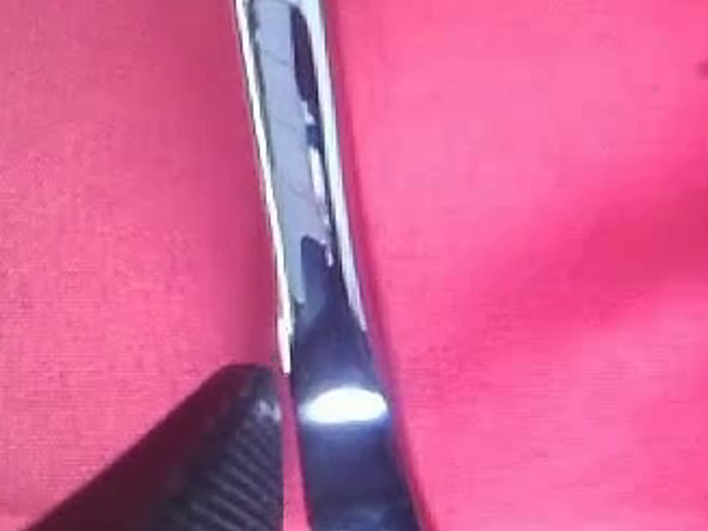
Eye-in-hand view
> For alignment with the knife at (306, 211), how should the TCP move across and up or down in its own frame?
I'd say 24 mm left and 25 mm up.
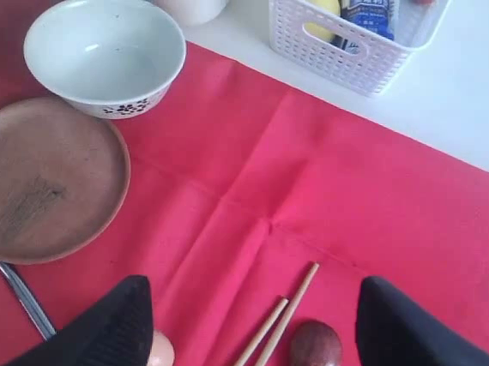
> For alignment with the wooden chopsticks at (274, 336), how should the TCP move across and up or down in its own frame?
I'd say 18 mm right and 154 mm down.
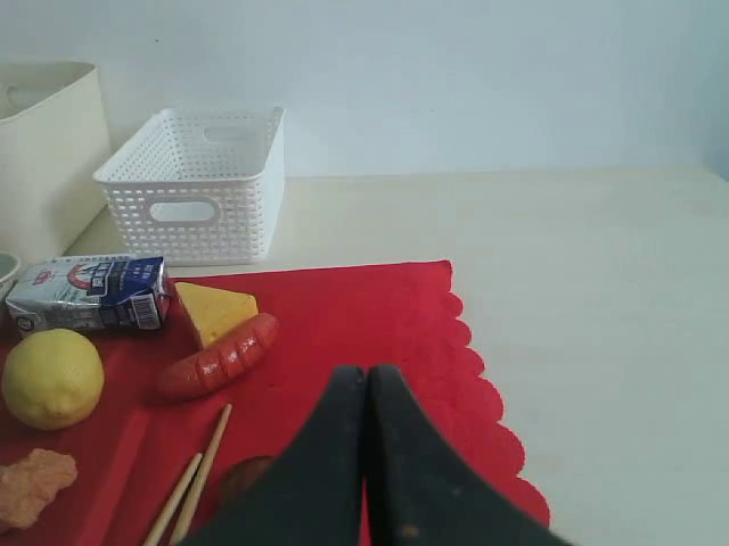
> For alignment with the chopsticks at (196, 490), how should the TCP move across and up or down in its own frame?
I'd say 91 mm left and 159 mm down.
